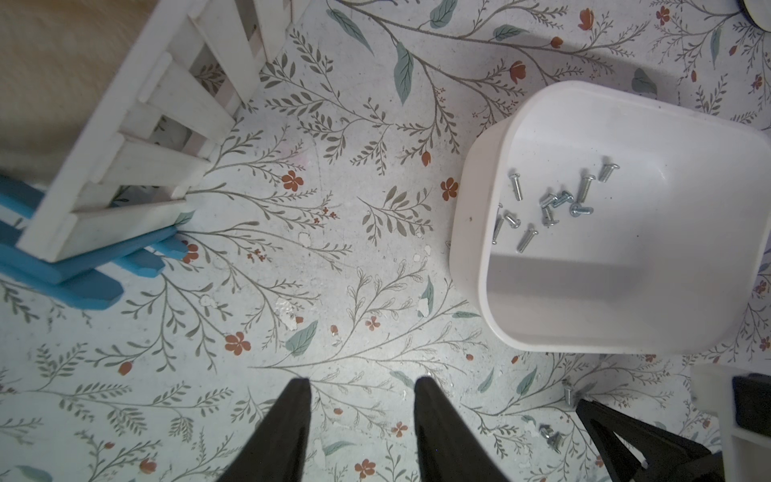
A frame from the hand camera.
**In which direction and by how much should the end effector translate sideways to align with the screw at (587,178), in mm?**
193 mm right, roughly.

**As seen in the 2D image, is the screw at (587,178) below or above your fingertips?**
In the 2D image, the screw at (587,178) is above the fingertips.

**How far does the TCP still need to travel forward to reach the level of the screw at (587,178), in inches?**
6.8 in forward.

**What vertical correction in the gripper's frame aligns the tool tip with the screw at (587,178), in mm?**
It's 27 mm up.

